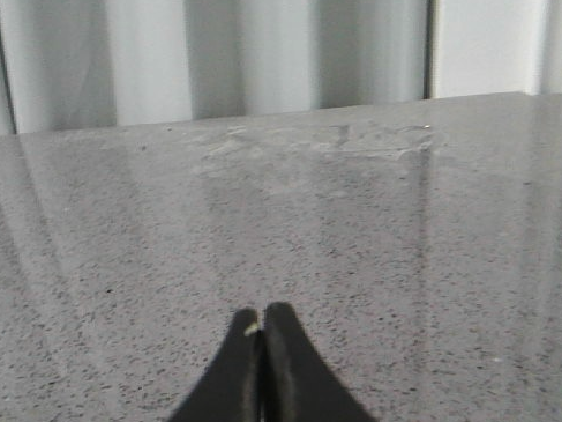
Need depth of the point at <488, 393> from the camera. 0.251 meters
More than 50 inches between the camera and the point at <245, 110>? nope
